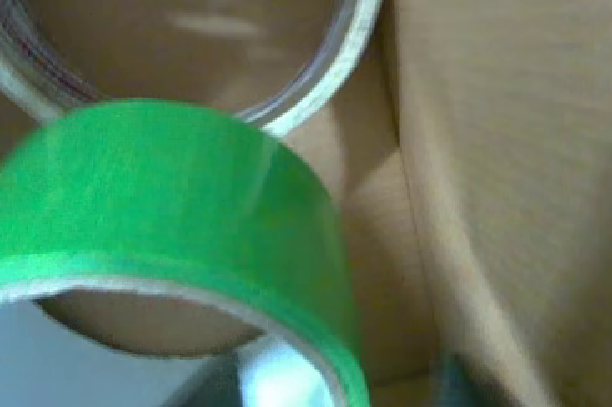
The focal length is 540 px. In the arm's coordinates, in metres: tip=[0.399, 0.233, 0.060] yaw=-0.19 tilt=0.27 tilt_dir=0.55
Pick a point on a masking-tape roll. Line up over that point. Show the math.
Masking-tape roll: pixel (150, 202)
Going straight down, the gripper lands at: (299, 243)
Error right in the image ≈ -0.028 m
Error up in the image ≈ 0.035 m
Image right, in the arm's axes = (cos(yaw), sin(yaw)) = (cos(-0.19), sin(-0.19)) = (0.982, -0.189)
Image up, in the arm's axes = (-sin(yaw), cos(yaw)) = (0.189, 0.982)
Move = error right · image right + error up · image up = -0.028 · (0.982, -0.189) + 0.035 · (0.189, 0.982) = (-0.021, 0.040) m
Goal = tip + move = (0.399, 0.233) + (-0.021, 0.040) = (0.378, 0.273) m
Distance to move = √((-0.021)² + 0.040²) = 0.045 m
Lined up to begin with (within 0.02 m)? 0.045 ≥ 0.02, so no
